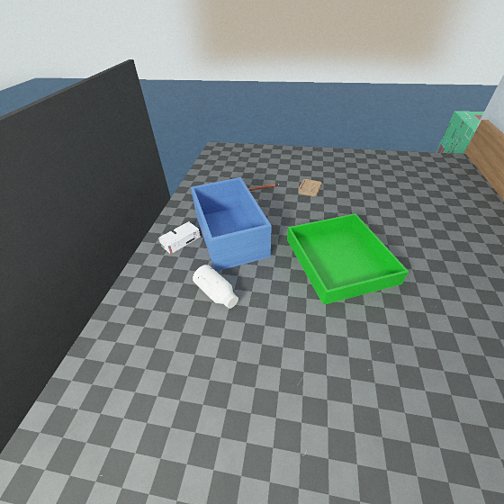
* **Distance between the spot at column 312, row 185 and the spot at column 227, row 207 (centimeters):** 30.6 cm
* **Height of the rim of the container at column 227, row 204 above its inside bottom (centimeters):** 9.5 cm
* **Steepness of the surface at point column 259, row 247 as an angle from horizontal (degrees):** 90 degrees
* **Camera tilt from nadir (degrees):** 46 degrees
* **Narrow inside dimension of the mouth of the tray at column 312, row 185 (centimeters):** 5.4 cm
